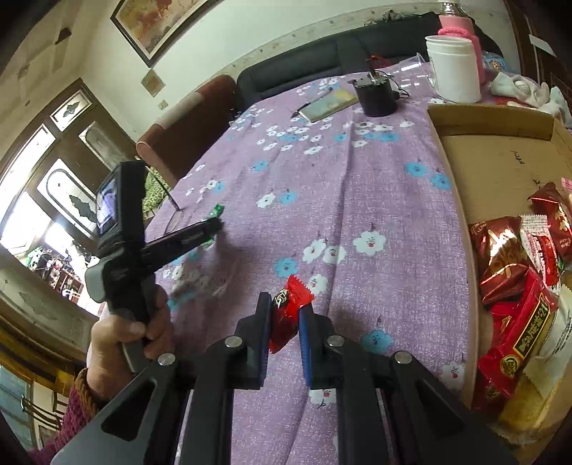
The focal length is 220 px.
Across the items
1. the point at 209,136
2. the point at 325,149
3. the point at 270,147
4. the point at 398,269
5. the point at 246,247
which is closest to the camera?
the point at 398,269

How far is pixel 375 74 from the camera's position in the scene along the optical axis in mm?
237

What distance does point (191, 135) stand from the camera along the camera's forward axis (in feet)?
4.160

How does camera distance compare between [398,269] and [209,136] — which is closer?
[398,269]

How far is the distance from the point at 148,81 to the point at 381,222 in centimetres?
279.3

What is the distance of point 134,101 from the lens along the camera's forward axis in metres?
1.902

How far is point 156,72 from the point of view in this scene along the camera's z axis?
1.510 metres

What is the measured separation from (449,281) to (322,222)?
12.4 centimetres

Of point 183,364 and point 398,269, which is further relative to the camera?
point 398,269

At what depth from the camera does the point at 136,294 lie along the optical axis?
143 mm

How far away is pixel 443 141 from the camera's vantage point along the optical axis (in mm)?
177

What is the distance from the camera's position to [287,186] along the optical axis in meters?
0.264

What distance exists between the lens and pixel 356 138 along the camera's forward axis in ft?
0.835

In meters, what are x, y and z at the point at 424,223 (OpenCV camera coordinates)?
(0.114, -0.014, 0.152)

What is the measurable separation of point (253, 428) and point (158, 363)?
0.371 feet

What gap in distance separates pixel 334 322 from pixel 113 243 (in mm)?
183

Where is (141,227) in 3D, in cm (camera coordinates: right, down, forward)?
(-11.9, -1.1, 15.5)
